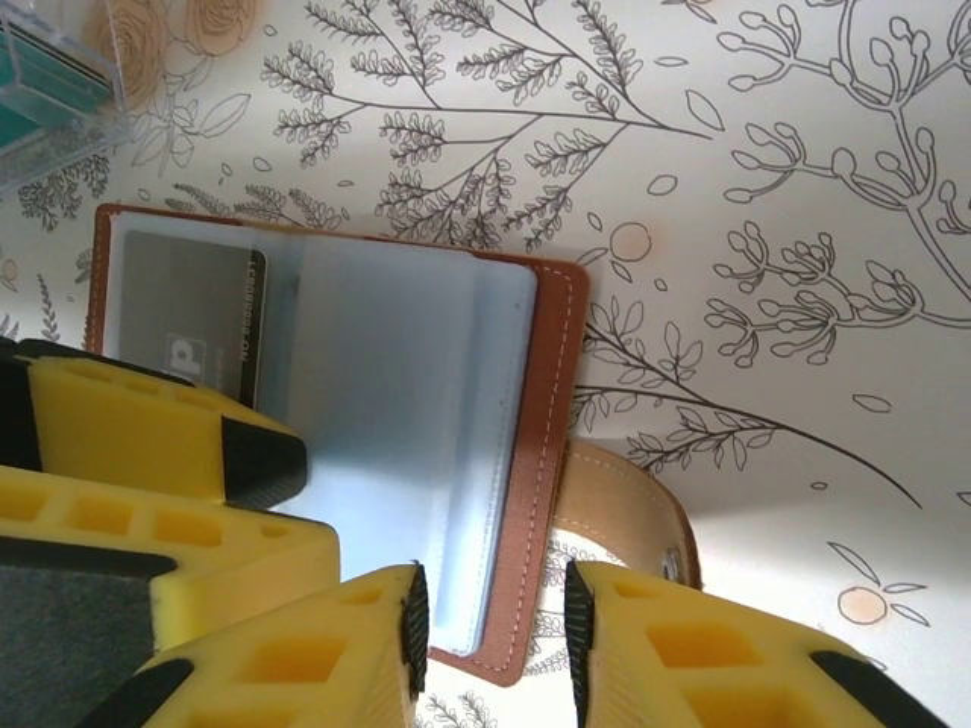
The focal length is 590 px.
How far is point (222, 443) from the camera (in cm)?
14.2
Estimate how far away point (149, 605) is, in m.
0.07
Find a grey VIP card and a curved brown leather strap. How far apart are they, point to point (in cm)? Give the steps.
Grey VIP card: pixel (190, 322), depth ≈ 16.7 cm
Curved brown leather strap: pixel (612, 504), depth ≈ 13.5 cm
Difference in the image plane ≈ 12.1 cm
Depth difference = 16.7 - 13.5 = 3.2 cm
Total distance = sqrt(difference in the image plane^2 + depth difference^2) = sqrt(12.1^2 + 3.2^2) = 12.5 cm
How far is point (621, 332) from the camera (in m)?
0.13
